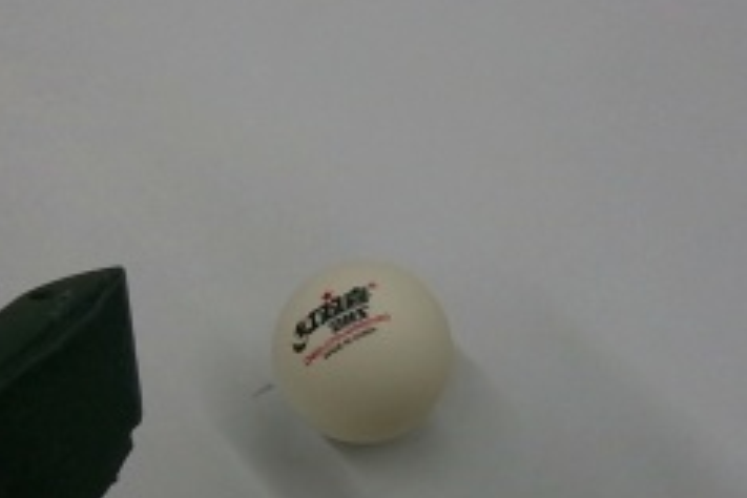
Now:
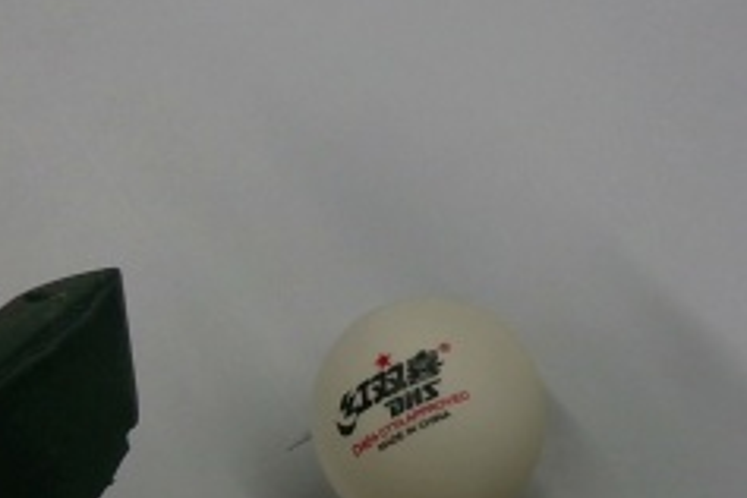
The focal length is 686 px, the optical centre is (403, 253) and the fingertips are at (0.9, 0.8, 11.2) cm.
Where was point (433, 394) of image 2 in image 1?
[363, 315]
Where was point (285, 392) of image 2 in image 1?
[250, 354]
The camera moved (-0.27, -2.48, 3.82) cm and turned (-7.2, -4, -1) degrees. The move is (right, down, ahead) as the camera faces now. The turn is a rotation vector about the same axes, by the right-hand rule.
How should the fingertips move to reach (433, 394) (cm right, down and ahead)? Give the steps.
Same point in image 1: (363, 315)
Lens distortion: small
Without the rotation = (363, 315) rotated by (7.2, 4, 1) degrees = (411, 228)
Disparity in y = 228 - 394 = -166 px
Pixels from centre = 228 - 253 = -25 px
Depth = (focal length · move down - pixels from centre · move ahead) / disparity = (686 · (-2.48) - (-25) · 3.82) / (-166) = (-1701.28 - (-95.5)) / (-166) = -1605.78 / (-166) = 9.7 cm
Right of the camera = (x - centre x) · depth / focal length = (433 - 403) · 9.7 / 686 = 0.4 cm
Down from the camera = (y - centre y) · depth / focal length = (394 - 253) · 9.7 / 686 = 2.0 cm
From the fingertips = (right, down, depth) - fingertips = (0.4, 2.0, 9.7) - (0.9, 0.8, 11.2) = (-0.5, 1.2, -1.5) cm
Would closing now pinch that exact spot? yes
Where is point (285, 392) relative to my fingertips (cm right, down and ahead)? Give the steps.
Same point in image 1: (250, 354)
Lens distortion: small
Without the rotation = (250, 354) rotated by (7.2, 4, 1) degrees = (300, 264)
Disparity in y = 264 - 392 = -128 px
Pixels from centre = 264 - 253 = 11 px
Depth = (focal length · move down - pixels from centre · move ahead) / disparity = (686 · (-2.48) - 11 · 3.82) / (-128) = (-1701.28 - 42.02) / (-128) = -1743.3 / (-128) = 13.6 cm
Right of the camera = (x - centre x) · depth / focal length = (285 - 403) · 13.6 / 686 = -2.3 cm
Down from the camera = (y - centre y) · depth / focal length = (392 - 253) · 13.6 / 686 = 2.8 cm
From the fingertips = (right, down, depth) - fingertips = (-2.3, 2.8, 13.6) - (0.9, 0.8, 11.2) = (-3.2, 2.0, 2.4) cm
Would closing now pinch that exact spot? no
